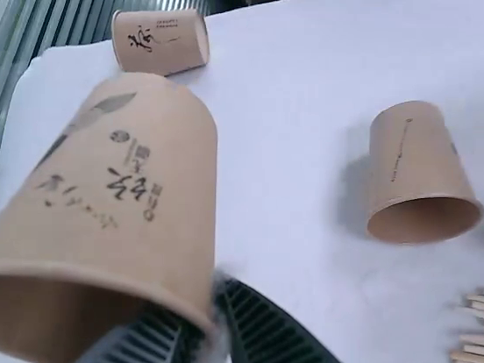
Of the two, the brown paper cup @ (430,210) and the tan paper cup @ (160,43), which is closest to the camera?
The brown paper cup.
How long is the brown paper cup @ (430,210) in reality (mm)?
95 mm.
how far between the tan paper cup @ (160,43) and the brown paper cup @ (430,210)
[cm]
26.9 cm.
